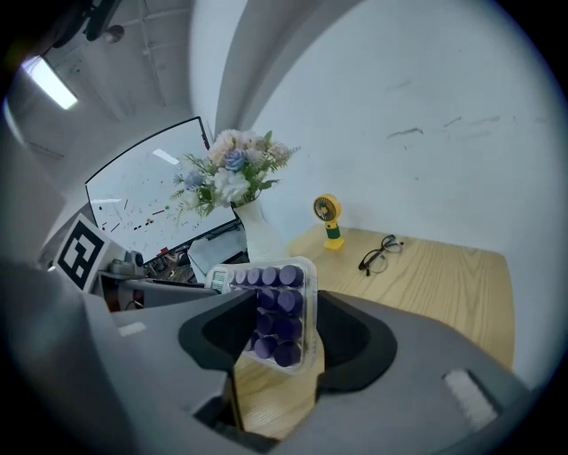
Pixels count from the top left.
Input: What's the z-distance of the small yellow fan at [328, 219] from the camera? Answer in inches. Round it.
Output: Estimated at 14 inches.
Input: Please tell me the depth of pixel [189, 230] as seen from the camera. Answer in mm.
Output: The camera is 850 millimeters from pixel [189, 230].
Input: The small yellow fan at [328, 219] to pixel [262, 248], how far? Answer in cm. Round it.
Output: That's roughly 19 centimeters.
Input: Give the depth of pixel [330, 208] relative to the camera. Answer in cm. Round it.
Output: Close to 32 centimeters.
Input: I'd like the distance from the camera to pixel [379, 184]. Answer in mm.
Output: Around 286 millimeters.
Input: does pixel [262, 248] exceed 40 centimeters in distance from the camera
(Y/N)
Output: N
